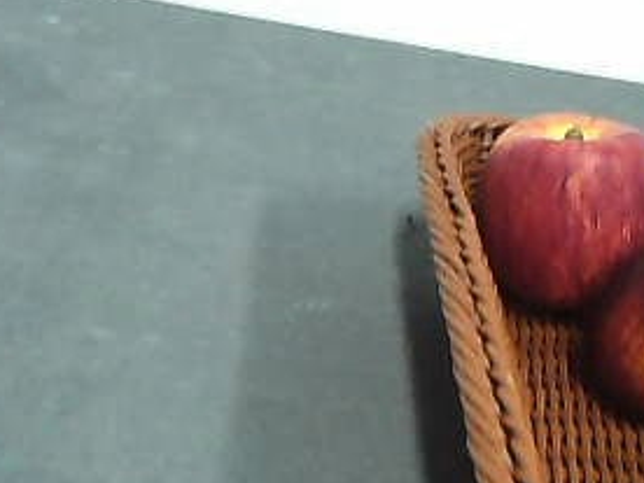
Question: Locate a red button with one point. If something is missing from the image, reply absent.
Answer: absent

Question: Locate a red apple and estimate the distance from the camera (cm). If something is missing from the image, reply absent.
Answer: (570, 208), 37.0 cm

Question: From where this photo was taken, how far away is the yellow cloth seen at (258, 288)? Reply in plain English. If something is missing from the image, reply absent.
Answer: absent

